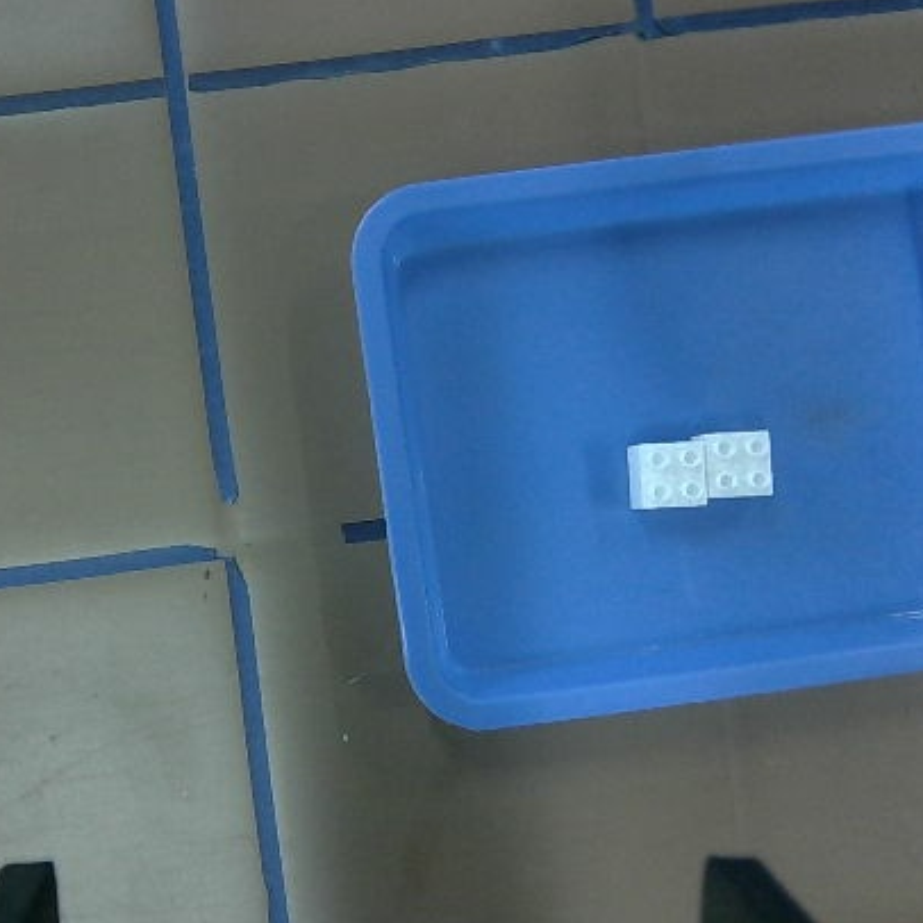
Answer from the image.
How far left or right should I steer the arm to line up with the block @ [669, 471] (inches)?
right 6.6 in
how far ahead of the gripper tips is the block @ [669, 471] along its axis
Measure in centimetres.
36.1 cm
